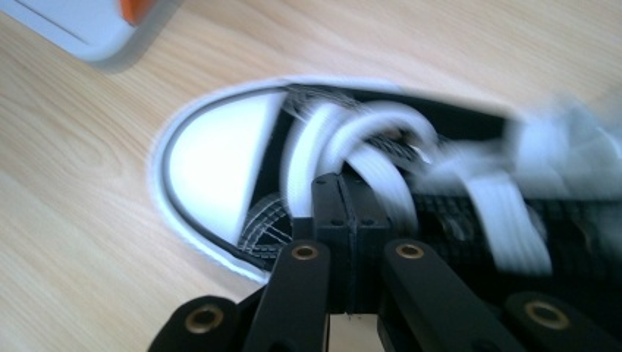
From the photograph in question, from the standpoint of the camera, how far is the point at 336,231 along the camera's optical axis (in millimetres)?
78

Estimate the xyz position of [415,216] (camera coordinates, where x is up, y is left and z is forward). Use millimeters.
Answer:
(-14, -35, 106)

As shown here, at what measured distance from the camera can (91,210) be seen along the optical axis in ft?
0.54

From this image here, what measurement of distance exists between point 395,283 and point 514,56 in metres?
0.14

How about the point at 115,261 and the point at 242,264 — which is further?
the point at 115,261

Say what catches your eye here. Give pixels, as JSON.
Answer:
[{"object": "sneaker", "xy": [380, 191]}]

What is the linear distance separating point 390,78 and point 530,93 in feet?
0.21

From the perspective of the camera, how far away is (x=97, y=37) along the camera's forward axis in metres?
0.17

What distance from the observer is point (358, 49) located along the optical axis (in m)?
0.16

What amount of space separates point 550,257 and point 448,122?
0.07m

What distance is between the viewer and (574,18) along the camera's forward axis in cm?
15.3

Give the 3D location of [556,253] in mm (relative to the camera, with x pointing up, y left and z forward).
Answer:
(-22, -70, 90)

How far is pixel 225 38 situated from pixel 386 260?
0.16 metres

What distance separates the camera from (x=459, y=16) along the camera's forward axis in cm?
16.1

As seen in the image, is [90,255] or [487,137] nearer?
[487,137]

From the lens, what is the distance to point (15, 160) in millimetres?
177

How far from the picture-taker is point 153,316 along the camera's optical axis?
0.15 m

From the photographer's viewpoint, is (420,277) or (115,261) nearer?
(420,277)
